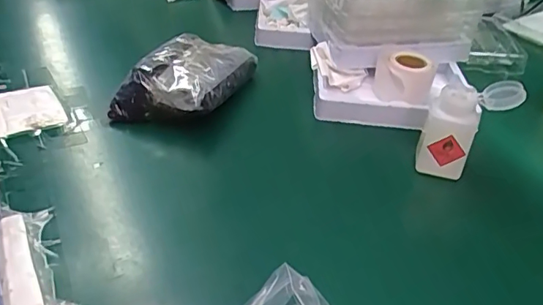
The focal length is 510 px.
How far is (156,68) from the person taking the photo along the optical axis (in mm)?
643

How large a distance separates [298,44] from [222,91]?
0.248 m

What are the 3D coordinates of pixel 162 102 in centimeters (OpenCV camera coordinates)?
(-13.6, -6.3, 63.0)

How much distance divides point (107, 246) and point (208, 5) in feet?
2.138

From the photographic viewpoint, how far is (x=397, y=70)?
69.5 cm

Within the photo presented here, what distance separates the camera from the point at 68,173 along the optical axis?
1.834ft

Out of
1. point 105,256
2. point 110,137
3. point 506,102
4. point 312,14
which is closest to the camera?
point 105,256

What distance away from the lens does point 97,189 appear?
54.1 cm

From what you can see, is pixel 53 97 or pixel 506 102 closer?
pixel 506 102

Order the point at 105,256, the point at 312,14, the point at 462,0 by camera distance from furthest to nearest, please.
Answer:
the point at 312,14
the point at 462,0
the point at 105,256

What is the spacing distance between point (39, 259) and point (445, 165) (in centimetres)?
44.0

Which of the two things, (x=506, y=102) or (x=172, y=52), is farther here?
(x=172, y=52)

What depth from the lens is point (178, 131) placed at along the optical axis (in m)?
0.638

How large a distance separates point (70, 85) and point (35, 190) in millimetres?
234

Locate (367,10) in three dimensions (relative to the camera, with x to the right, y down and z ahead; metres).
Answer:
(0.135, -0.200, 0.712)

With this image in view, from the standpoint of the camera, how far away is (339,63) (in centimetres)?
76.3

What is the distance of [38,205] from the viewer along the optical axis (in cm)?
51.7

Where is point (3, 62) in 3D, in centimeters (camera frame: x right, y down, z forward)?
(-41.5, -13.9, 78.3)

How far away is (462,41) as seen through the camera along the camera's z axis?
2.549ft

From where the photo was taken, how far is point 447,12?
2.427 ft

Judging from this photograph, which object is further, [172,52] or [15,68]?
[15,68]

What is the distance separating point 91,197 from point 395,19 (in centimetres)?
47.8
